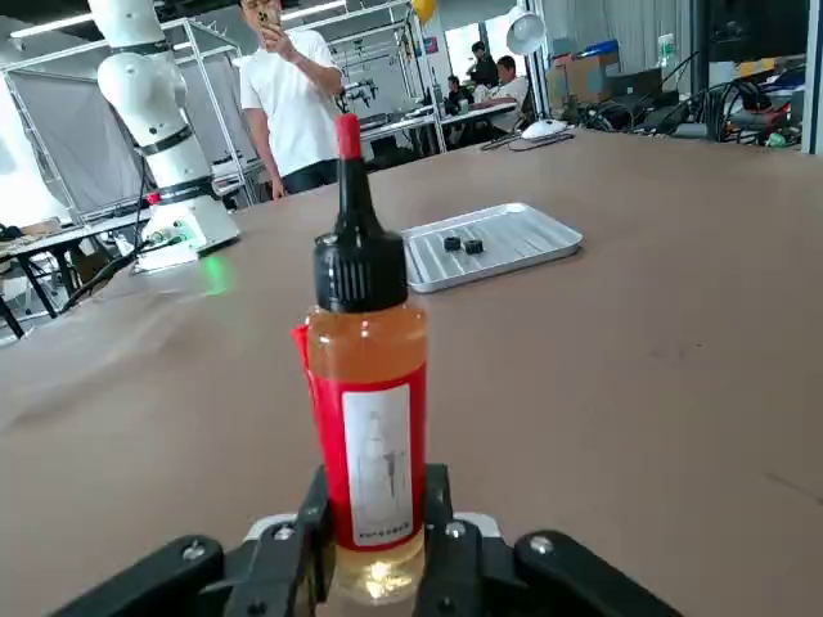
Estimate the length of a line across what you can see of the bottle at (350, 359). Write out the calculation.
Physical size ≈ 2.9 cm
Opposite edges: (305, 359), (426, 359)
Size in pixels = 426 − 305 = 121 px
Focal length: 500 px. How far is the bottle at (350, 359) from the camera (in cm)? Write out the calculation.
Depth = focal length × physical size / size in pixels = 500 × 2.9 / 121 = 12.0 cm
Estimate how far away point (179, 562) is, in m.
0.099
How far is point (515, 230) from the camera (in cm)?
64.7
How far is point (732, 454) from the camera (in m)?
0.236
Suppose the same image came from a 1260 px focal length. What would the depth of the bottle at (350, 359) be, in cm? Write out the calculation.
Depth = focal length × physical size / size in pixels = 1260 × 2.9 / 121 = 30.2 cm
